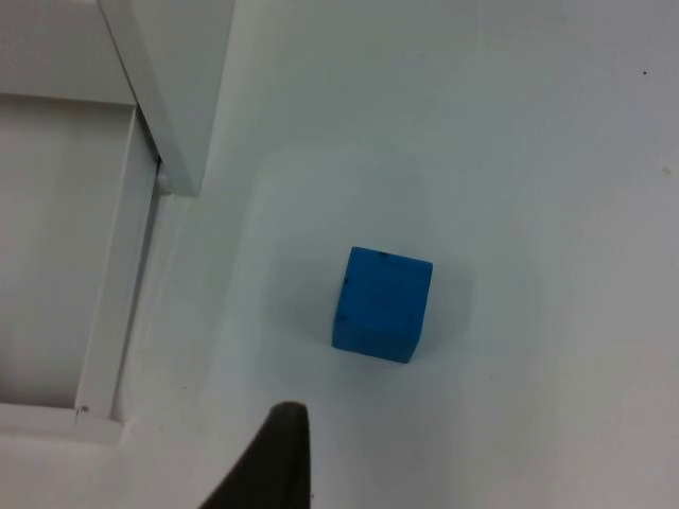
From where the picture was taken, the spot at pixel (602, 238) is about 45.6 centimetres away.
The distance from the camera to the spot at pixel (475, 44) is 53.3 centimetres.
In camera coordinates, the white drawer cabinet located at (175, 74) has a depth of 38.5 centimetres.
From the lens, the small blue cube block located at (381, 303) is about 37.2 centimetres away.
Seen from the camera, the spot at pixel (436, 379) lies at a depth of 40.7 centimetres.
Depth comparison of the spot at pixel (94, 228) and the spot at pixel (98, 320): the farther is the spot at pixel (94, 228).
